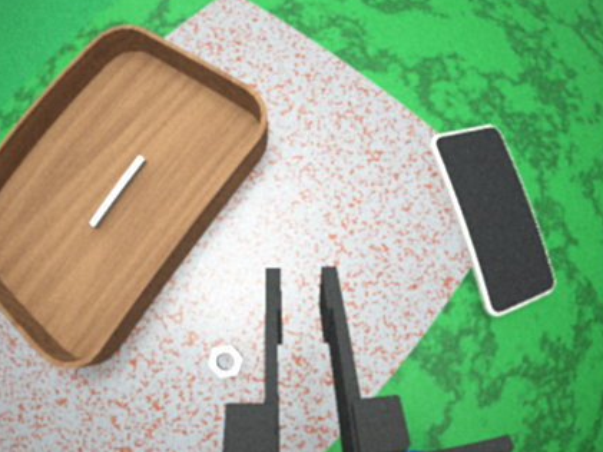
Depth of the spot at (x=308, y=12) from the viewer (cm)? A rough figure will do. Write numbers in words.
Thirty-two centimetres
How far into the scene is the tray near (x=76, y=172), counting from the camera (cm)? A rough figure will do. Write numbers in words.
Twenty-six centimetres
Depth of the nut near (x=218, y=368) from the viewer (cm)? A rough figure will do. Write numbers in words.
Twenty-three centimetres
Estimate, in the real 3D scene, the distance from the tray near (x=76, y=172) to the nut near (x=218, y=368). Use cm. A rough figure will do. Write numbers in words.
Eighteen centimetres
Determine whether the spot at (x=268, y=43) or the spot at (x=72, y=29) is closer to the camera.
The spot at (x=268, y=43)
